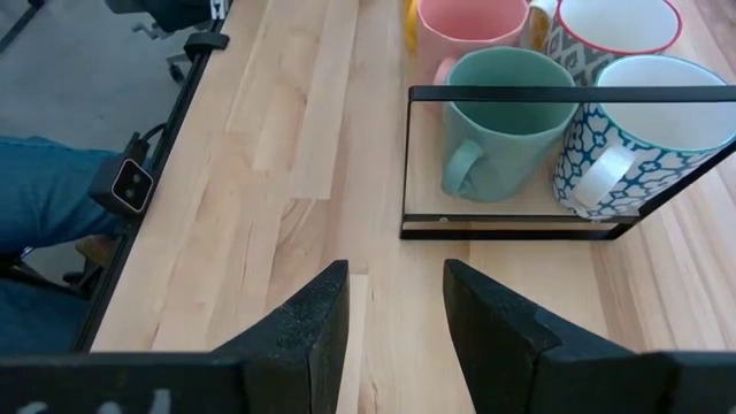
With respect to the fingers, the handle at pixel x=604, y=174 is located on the right.
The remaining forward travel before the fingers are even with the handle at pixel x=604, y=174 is 0.12 meters.
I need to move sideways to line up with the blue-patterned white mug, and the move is 0.15 meters to the right.
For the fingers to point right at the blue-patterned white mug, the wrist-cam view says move up.
